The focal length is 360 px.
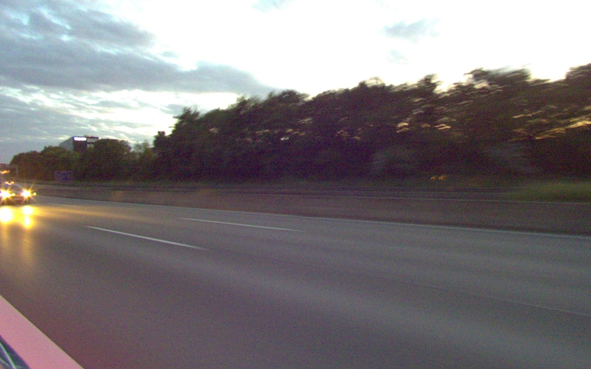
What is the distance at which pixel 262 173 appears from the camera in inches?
2099

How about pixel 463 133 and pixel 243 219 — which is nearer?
pixel 243 219

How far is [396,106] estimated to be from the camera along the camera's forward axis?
4346 centimetres

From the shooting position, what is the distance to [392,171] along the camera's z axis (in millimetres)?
40383

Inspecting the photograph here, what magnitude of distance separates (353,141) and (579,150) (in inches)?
853

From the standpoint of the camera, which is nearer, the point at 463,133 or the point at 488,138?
the point at 488,138

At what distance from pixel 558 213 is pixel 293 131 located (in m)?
49.2

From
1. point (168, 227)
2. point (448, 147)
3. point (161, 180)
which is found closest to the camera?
point (168, 227)

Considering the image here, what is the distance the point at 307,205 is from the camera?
16.0 m

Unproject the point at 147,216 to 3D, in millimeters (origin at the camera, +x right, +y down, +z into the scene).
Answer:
(-6585, 1391, 15791)

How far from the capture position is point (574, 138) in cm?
2939

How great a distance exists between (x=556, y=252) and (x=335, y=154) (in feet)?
123

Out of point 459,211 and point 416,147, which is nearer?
point 459,211

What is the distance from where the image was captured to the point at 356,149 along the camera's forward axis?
46.3m

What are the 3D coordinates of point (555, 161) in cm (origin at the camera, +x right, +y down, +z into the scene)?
(2233, -198, 3118)

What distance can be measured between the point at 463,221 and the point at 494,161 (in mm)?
26728

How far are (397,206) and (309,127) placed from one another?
37325 mm

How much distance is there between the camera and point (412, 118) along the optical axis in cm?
4406

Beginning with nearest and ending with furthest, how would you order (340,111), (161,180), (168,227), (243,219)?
(168,227) < (243,219) < (340,111) < (161,180)

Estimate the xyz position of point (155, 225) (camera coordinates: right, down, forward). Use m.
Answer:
(-4.89, 1.39, 12.40)

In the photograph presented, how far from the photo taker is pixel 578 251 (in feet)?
23.5

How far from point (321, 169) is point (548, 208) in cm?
3561

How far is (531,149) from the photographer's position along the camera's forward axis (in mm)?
32636
